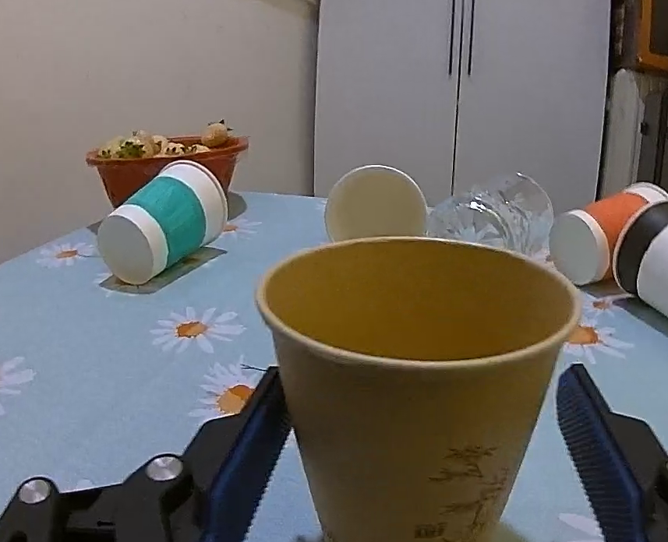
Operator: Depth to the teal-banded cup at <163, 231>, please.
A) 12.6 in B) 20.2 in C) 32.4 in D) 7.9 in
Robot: A) 12.6 in
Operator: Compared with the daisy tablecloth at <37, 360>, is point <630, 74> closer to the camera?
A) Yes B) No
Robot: B) No
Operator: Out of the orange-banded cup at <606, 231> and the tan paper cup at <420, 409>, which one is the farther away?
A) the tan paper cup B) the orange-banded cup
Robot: B) the orange-banded cup
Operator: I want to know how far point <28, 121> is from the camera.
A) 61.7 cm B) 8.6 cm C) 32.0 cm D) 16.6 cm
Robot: A) 61.7 cm
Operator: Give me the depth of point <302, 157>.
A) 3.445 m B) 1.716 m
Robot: B) 1.716 m
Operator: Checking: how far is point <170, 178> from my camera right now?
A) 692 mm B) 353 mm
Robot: B) 353 mm
